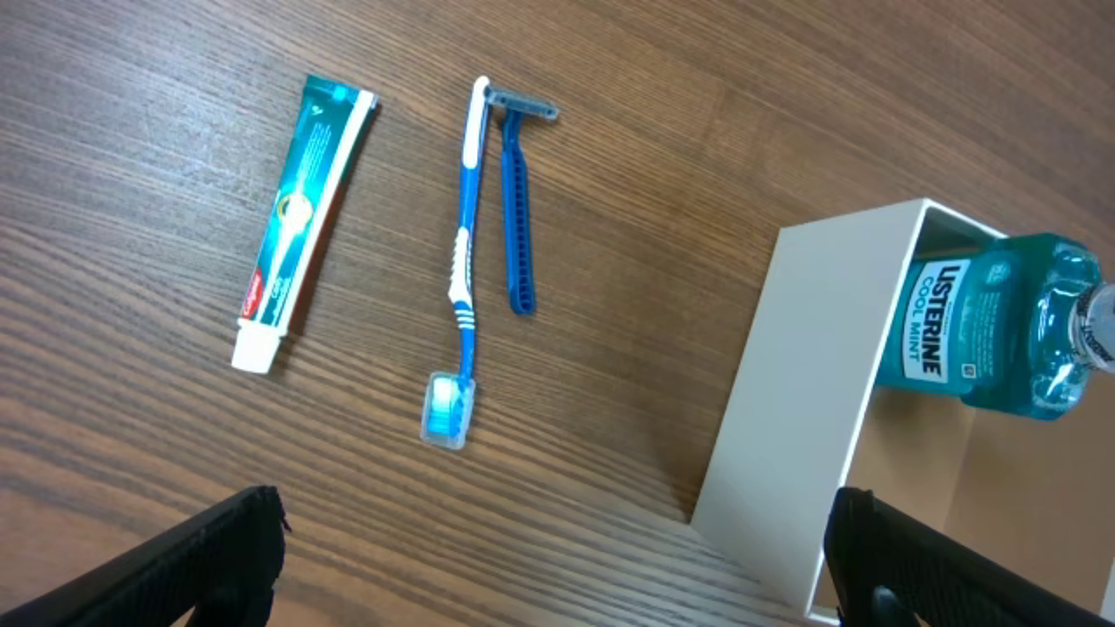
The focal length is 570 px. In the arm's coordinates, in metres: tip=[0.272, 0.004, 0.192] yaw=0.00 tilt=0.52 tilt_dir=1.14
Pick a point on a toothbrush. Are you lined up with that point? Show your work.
Toothbrush: pixel (450, 391)
Spot straight below the gripper: (465, 386)
Offset right in the picture: about -0.007 m
Offset up in the picture: about -0.002 m
Picture right, in the arm's axes = (cos(yaw), sin(yaw)) = (cos(0.00), sin(0.00)) = (1.000, 0.000)
Picture up, in the arm's axes = (-sin(yaw), cos(yaw)) = (0.000, 1.000)
Move = offset right * picture right + offset up * picture up = -0.007 * (1.000, 0.000) + (-0.002) * (0.000, 1.000) = (-0.007, -0.002) m
New position = tip + move = (0.272, 0.004) + (-0.007, -0.002) = (0.265, 0.002) m
Length of the move = sqrt((-0.007)^2 + (-0.002)^2) = 0.007 m
Lined up (within 0.02 m)? 0.007 < 0.02, so yes
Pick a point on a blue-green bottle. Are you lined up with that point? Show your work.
Blue-green bottle: pixel (1000, 340)
Spot straight below the gripper: (465, 386)
Offset right in the picture: about 0.202 m
Offset up in the picture: about 0.026 m
Picture right, in the arm's axes = (cos(yaw), sin(yaw)) = (cos(0.00), sin(0.00)) = (1.000, 0.000)
Picture up, in the arm's axes = (-sin(yaw), cos(yaw)) = (0.000, 1.000)
Move = offset right * picture right + offset up * picture up = 0.202 * (1.000, 0.000) + 0.026 * (0.000, 1.000) = (0.202, 0.026) m
New position = tip + move = (0.272, 0.004) + (0.202, 0.026) = (0.474, 0.030) m
Length of the move = sqrt(0.202^2 + 0.026^2) = 0.204 m
Lined up (within 0.02 m)? 0.204 >= 0.02, so no
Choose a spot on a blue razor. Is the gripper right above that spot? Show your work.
Blue razor: pixel (525, 105)
Spot straight below the gripper: (465, 386)
Offset right in the picture: about 0.029 m
Offset up in the picture: about 0.143 m
Picture right, in the arm's axes = (cos(yaw), sin(yaw)) = (cos(0.00), sin(0.00)) = (1.000, 0.000)
Picture up, in the arm's axes = (-sin(yaw), cos(yaw)) = (0.000, 1.000)
Move = offset right * picture right + offset up * picture up = 0.029 * (1.000, 0.000) + 0.143 * (0.000, 1.000) = (0.029, 0.143) m
New position = tip + move = (0.272, 0.004) + (0.029, 0.143) = (0.301, 0.147) m
Length of the move = sqrt(0.029^2 + 0.143^2) = 0.146 m
Lined up (within 0.02 m)? 0.146 >= 0.02, so no
